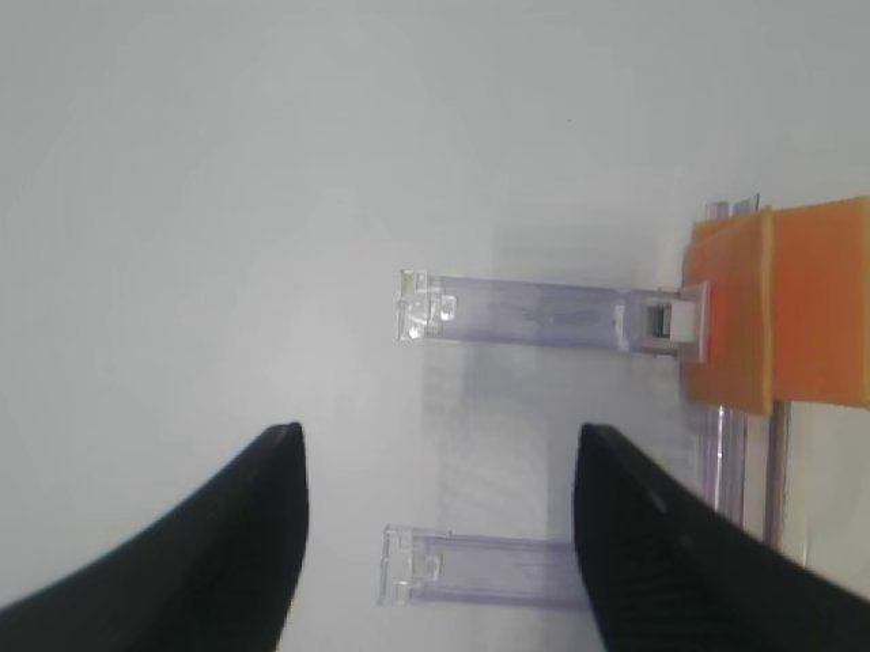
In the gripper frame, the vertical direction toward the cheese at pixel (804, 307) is down.
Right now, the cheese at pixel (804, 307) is 24.4 cm from the gripper tips.
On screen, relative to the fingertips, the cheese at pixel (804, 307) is higher.
